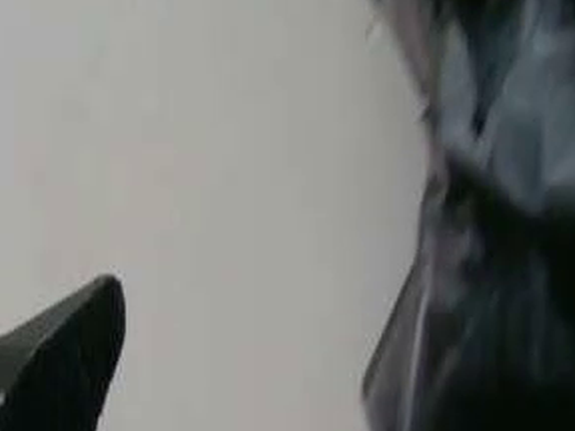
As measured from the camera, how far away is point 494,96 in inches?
6.24

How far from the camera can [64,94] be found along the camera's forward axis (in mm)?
312

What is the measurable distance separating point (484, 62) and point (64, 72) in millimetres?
209

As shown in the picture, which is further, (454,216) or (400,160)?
(400,160)

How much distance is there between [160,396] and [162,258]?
7.9cm

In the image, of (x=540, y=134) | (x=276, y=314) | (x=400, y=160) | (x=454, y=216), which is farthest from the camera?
(x=276, y=314)

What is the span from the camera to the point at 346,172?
0.26 meters

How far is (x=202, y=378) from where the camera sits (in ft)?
1.16

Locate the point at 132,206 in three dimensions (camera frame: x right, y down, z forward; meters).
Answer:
(-0.075, -0.003, 0.323)

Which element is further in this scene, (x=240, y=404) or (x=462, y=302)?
(x=240, y=404)

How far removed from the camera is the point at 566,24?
149 millimetres

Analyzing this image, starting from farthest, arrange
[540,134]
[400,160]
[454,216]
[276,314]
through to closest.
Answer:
[276,314]
[400,160]
[454,216]
[540,134]

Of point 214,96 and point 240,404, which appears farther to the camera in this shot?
point 240,404

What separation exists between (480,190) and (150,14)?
0.16m

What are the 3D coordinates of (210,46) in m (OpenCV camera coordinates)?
(-0.030, -0.050, 0.267)

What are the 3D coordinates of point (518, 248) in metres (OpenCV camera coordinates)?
(0.062, 0.007, 0.173)

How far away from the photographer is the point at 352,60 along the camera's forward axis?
9.51 inches

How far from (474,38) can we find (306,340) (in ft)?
0.55

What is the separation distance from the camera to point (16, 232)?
0.37 meters

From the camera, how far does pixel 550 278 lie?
0.17 metres

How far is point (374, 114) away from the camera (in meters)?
0.25

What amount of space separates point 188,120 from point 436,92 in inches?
5.53

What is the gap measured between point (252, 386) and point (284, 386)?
0.02 meters
